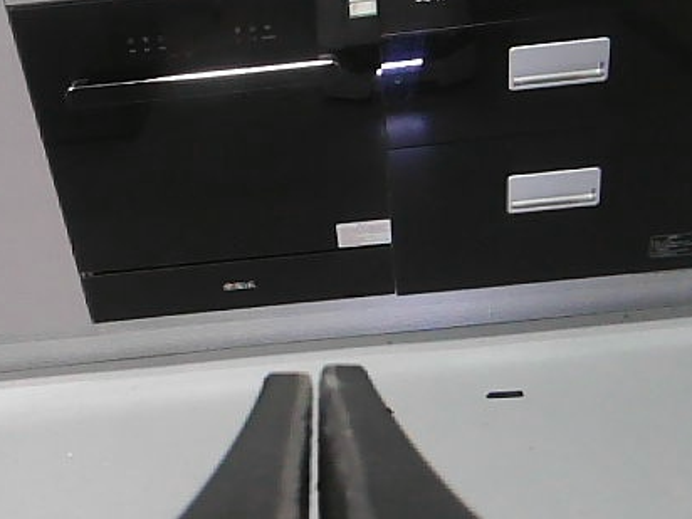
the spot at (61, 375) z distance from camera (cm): 163
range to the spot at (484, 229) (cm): 153
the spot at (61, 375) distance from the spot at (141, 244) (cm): 34
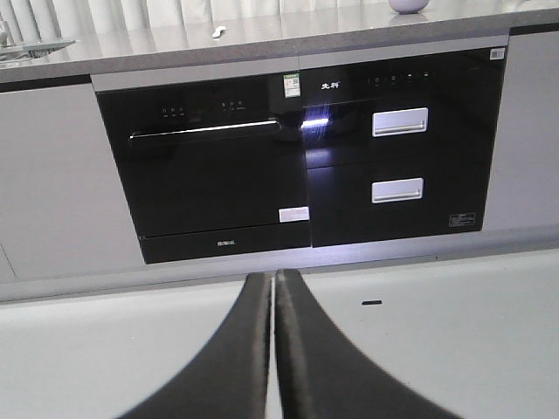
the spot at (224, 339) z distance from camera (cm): 8
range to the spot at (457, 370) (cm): 112
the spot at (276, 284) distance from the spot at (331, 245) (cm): 143
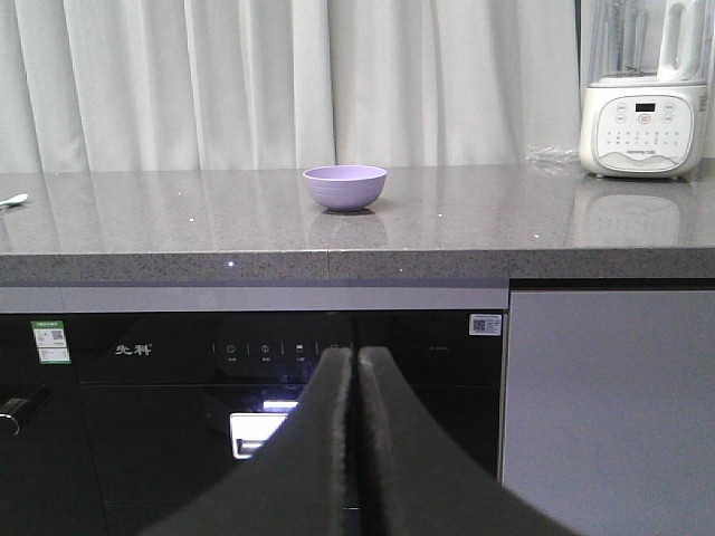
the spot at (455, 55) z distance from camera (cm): 122
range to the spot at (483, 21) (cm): 118
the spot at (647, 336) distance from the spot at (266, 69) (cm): 94
